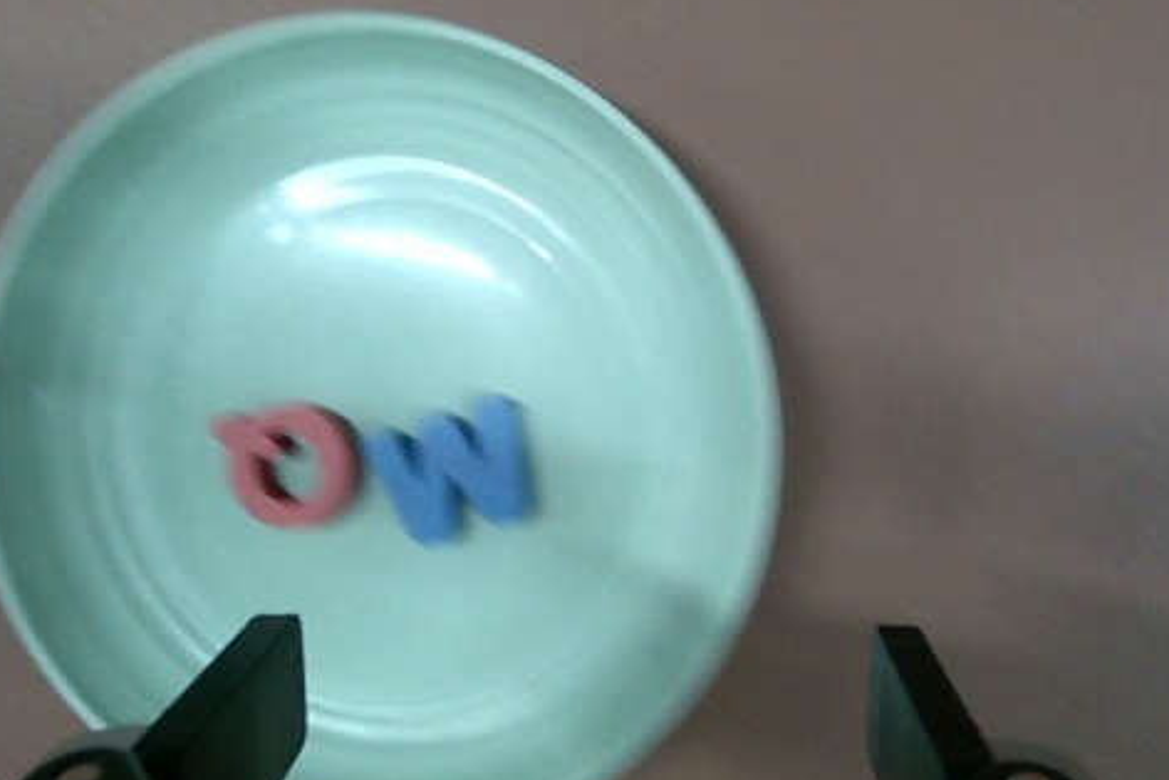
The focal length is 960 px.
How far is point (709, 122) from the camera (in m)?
0.245
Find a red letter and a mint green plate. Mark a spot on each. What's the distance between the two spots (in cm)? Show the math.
Red letter: at (288, 469), depth ≈ 25.2 cm
Mint green plate: at (149, 224), depth ≈ 24.7 cm
Difference in the image plane ≈ 7.3 cm
Depth difference = 25.2 − 24.7 = 0.5 cm
Distance = √(difference in the image plane² + depth difference²) = √(7.3² + 0.5²) = 7.3 cm
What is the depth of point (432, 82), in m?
0.236
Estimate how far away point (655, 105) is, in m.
0.246
